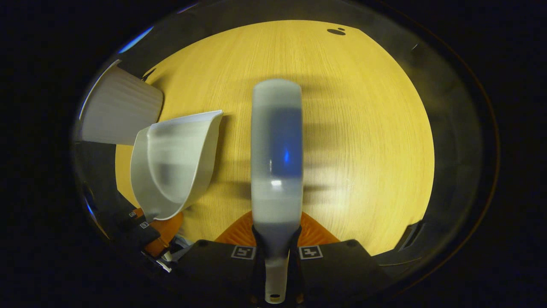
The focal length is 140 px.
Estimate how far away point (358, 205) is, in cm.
16.1
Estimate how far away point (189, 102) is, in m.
0.211
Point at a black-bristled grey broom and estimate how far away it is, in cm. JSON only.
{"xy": [277, 154], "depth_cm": 8.6}
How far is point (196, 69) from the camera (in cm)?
22.0
